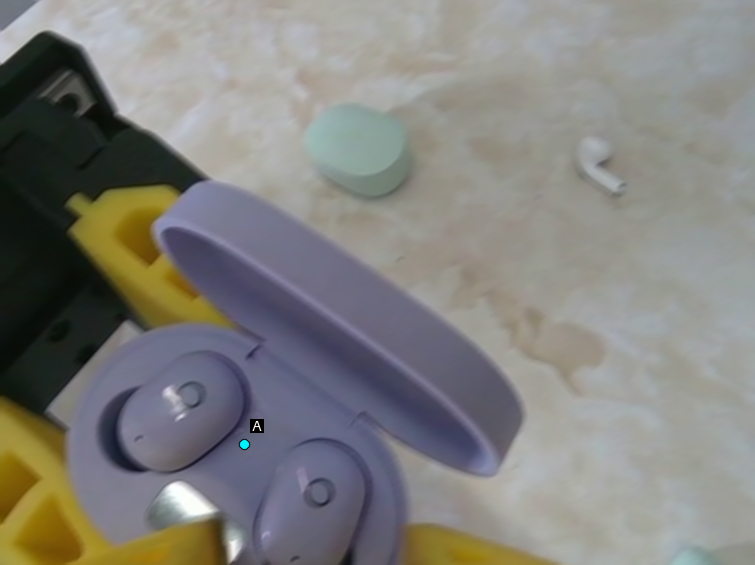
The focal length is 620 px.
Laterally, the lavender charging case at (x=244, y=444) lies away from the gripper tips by 10mm to the left.
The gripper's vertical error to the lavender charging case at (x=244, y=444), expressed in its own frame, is 12mm up.
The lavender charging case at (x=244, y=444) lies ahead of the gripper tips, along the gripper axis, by 11mm.
